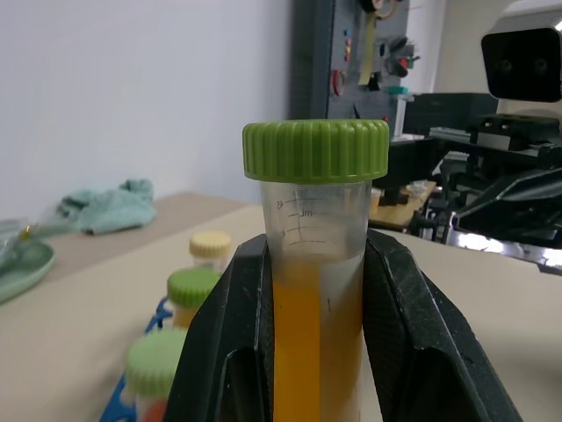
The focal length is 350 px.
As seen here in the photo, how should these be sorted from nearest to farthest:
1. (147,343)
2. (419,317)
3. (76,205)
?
(419,317) → (147,343) → (76,205)

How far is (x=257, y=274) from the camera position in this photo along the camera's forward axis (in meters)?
0.076

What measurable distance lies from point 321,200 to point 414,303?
1.07 inches

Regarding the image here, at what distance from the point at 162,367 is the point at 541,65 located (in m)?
0.228

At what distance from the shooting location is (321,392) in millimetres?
86

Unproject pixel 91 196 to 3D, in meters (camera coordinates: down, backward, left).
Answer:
(-0.031, -0.638, 0.349)

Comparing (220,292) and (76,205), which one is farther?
(76,205)

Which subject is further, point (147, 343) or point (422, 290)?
point (147, 343)

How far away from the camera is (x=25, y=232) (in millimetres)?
421

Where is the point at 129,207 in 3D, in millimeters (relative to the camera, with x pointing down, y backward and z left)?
(-11, -658, 287)

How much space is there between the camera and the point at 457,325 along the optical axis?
0.061 m

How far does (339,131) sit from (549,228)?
0.128 m

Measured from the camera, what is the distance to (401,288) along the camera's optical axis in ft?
0.223

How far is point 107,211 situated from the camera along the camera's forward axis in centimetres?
62.9

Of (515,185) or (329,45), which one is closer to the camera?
(515,185)

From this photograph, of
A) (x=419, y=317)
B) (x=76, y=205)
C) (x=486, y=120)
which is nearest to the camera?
(x=419, y=317)

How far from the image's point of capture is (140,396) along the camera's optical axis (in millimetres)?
146

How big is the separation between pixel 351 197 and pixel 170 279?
0.555 ft

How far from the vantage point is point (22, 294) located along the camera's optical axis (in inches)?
16.01

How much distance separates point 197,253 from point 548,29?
0.829 feet

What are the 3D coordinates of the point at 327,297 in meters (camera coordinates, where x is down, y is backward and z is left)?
(0.020, -0.082, -0.011)

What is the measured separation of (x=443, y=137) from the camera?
0.206 metres

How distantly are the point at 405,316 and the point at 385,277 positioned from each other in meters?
0.012
